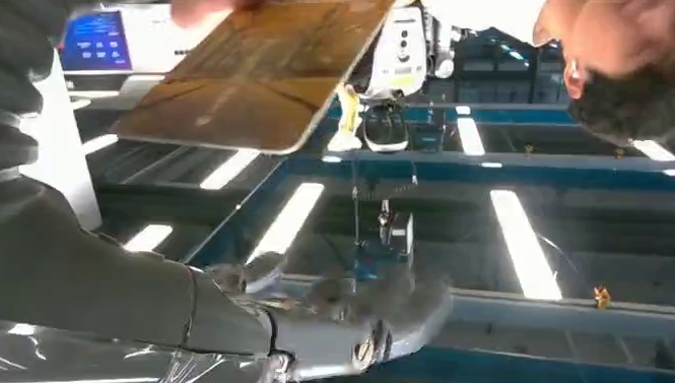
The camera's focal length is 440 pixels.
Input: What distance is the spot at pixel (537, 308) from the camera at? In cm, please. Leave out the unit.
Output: 209.0
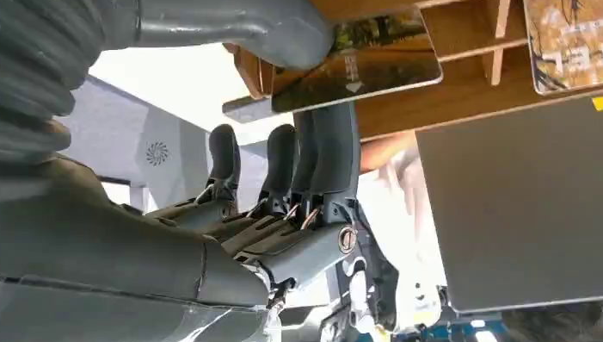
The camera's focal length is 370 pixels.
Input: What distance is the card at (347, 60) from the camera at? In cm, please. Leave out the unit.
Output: 12.2
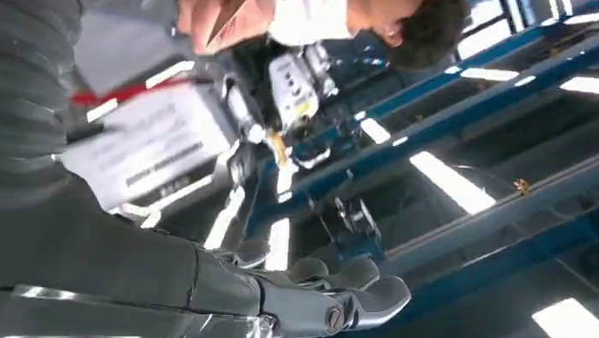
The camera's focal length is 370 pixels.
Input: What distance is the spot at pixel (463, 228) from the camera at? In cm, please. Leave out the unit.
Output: 218.9
